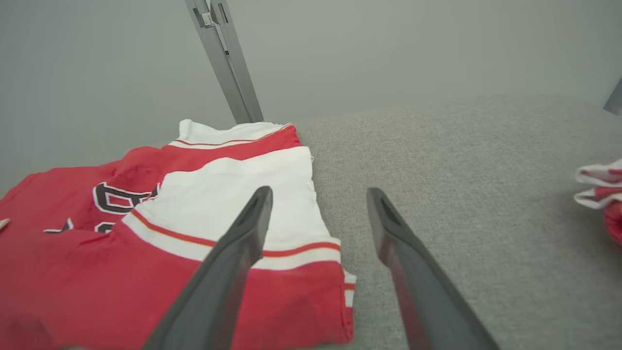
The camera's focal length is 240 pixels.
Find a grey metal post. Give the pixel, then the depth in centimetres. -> (223,58), 52.7 cm
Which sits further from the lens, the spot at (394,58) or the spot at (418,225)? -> The spot at (394,58).
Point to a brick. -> Not in the image.
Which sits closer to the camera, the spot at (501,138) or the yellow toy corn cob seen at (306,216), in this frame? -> Yellow toy corn cob not visible.
